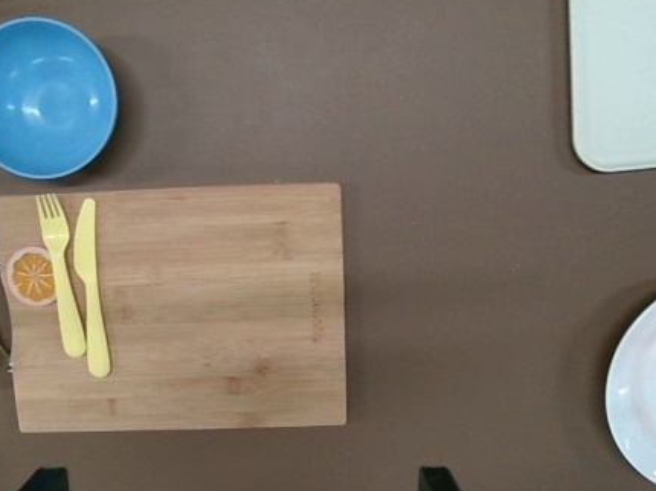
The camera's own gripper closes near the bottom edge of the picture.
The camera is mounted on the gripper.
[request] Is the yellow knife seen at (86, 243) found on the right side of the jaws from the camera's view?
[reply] no
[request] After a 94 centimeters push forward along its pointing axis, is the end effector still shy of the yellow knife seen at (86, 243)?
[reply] no
